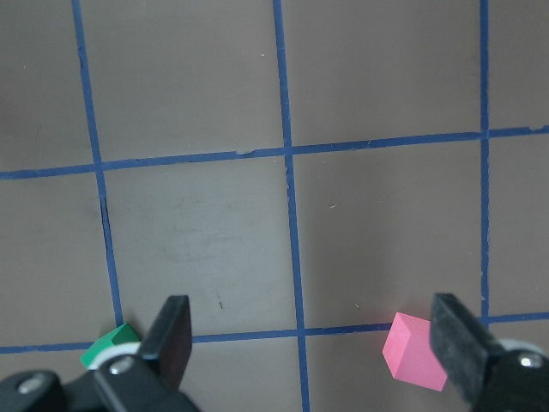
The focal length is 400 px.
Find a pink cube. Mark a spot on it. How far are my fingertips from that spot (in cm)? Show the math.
Where the fingertips would meet: at (310, 302), depth: about 15.9 cm
Pink cube: at (413, 362), depth: about 45.9 cm
Forward = object depth - fingertip depth = 45.9 - 15.9 = 30.0 cm
Right of the fingertips: about 13.9 cm
Down from the fingertips: about 14.2 cm
Straight-line distance = sqrt(forward^2 + right^2 + down^2) = sqrt(30.0^2 + 13.9^2 + 14.2^2) = 36.0 cm
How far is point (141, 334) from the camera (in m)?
0.533
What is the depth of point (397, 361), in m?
0.466
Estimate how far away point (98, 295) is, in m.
0.527
